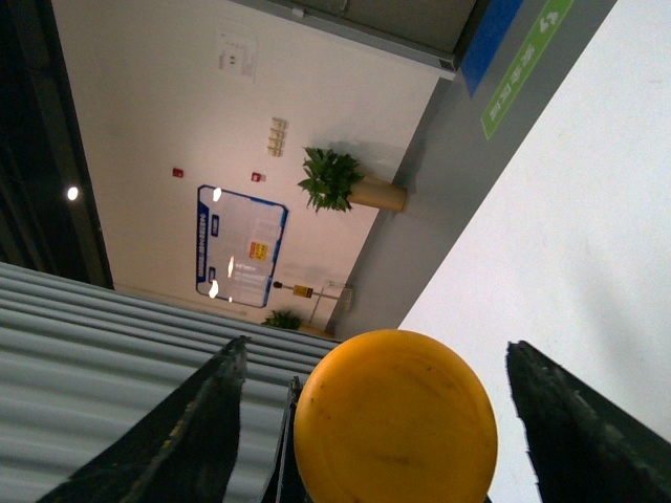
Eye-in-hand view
Estimate how far from the lens the spot at (471,386) is. Give it in cm. Round it.
8 cm

Quick one: the spot at (620,19) or the yellow button @ (393,420), which is farther out from the camera?
the spot at (620,19)

Report the depth value at the spot at (359,432). Give it in cm. Round it.
8 cm

What depth would a depth sensor at the camera report for the spot at (533,425), in cm? Round it.
8 cm

